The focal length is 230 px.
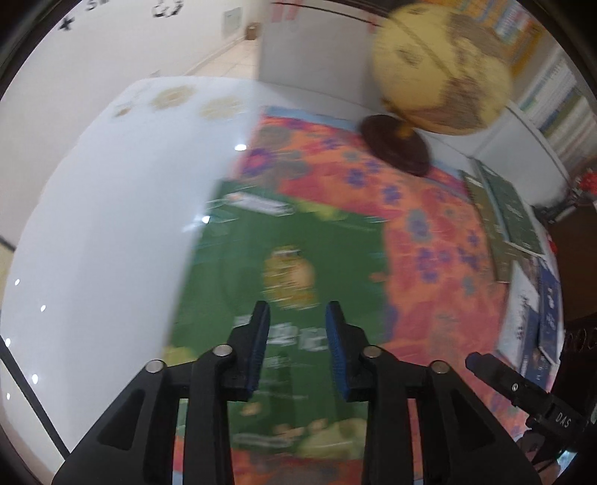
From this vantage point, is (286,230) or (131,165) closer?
(286,230)

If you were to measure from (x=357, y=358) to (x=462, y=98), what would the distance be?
248mm

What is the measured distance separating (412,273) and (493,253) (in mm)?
191

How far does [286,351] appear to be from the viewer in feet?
0.511

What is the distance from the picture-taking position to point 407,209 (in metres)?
0.255

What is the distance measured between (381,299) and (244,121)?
296 millimetres

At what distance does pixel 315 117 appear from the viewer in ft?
1.035

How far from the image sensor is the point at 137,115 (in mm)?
277

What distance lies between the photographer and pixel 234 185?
0.203 m

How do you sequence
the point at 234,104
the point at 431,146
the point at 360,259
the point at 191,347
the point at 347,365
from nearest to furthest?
the point at 347,365 → the point at 191,347 → the point at 360,259 → the point at 234,104 → the point at 431,146

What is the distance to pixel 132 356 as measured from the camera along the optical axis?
0.506ft

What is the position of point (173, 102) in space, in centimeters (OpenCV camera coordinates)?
(-21.7, -25.6, 29.9)

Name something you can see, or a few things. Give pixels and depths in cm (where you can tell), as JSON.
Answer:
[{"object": "flowered cloth", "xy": [429, 231], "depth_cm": 25.2}, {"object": "table", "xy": [112, 224], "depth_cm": 20.0}, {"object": "green book", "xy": [295, 261], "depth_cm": 18.6}, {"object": "globe", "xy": [444, 71]}]

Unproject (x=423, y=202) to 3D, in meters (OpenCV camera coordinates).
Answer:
(0.167, -0.060, 0.265)

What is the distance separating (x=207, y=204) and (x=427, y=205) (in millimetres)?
272

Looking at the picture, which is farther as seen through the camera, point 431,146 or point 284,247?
point 431,146

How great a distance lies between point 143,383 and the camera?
0.177 ft

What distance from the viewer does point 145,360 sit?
0.155 m
